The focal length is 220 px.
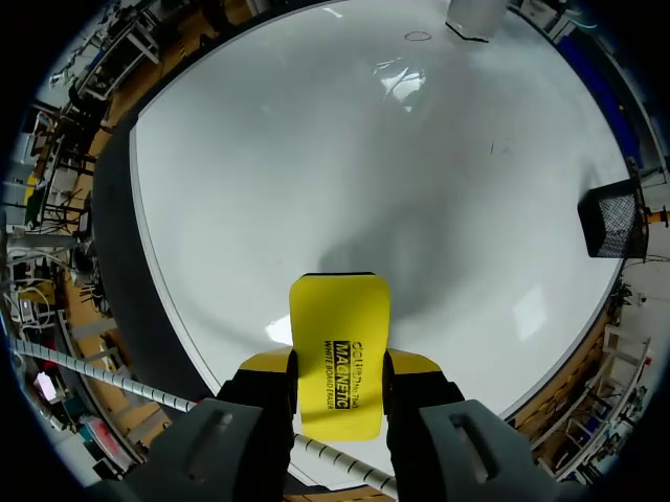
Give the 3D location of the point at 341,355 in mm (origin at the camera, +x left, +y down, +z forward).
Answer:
(-1, 46, 95)

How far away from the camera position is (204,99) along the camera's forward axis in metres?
0.163

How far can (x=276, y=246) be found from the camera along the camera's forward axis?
0.518ft

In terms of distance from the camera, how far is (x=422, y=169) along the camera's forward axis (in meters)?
0.151

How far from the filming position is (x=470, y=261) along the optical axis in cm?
14.9

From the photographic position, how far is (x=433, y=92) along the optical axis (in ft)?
0.489

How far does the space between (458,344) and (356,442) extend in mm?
135

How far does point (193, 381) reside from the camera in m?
0.165

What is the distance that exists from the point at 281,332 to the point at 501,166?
0.771ft

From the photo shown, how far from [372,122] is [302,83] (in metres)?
0.082

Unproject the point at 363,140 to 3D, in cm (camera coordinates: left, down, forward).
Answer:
(-1.8, -8.9, 15.4)

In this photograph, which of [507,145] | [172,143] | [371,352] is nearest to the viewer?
[371,352]

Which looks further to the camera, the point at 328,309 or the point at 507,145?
the point at 507,145

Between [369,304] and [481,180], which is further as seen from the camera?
[481,180]

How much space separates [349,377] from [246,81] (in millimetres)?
269

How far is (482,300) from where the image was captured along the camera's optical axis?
14.9cm

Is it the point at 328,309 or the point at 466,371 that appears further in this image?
the point at 466,371

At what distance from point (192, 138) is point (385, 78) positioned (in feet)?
0.649

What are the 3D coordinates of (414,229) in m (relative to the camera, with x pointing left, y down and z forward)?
(-0.053, -0.019, 0.152)

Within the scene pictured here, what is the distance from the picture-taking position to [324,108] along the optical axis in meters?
0.155

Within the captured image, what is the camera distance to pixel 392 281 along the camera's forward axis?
153 mm

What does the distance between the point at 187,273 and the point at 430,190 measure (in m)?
0.214

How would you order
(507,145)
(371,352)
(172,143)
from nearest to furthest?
(371,352), (507,145), (172,143)
